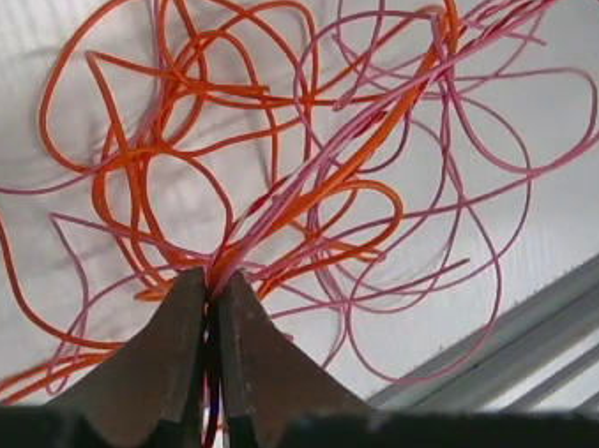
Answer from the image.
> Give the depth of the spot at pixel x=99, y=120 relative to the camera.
197 mm
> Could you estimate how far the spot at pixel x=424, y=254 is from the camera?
286 mm
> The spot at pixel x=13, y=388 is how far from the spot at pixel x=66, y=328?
25 mm
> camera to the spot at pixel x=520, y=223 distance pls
312 mm
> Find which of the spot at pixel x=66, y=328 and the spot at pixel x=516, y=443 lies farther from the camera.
The spot at pixel x=66, y=328
